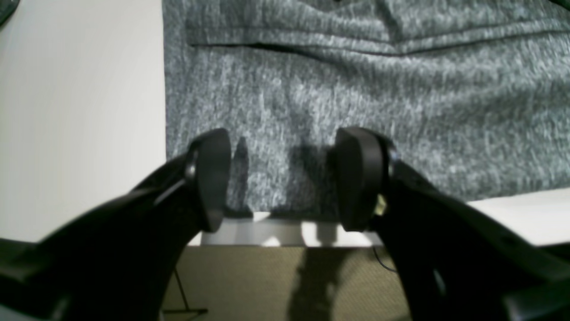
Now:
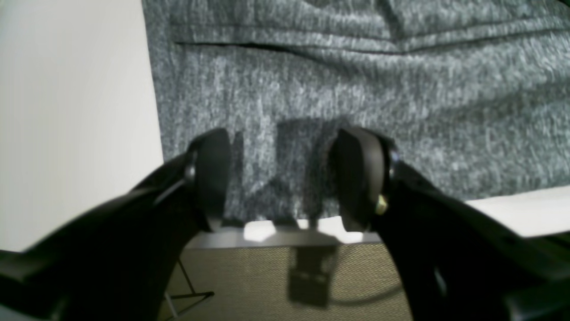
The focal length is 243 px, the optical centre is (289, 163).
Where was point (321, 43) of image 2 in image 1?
moved
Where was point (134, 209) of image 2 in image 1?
on the gripper
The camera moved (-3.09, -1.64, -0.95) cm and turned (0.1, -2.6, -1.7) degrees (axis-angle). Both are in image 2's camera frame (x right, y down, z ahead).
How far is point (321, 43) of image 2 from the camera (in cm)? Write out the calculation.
Match in image 1: it moved, so can't triangulate
Estimated depth ≈ 14.0 cm
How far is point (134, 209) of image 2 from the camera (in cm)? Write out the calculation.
Match in image 1: it moves with the camera, so can't triangulate
Estimated depth ≈ 6.2 cm
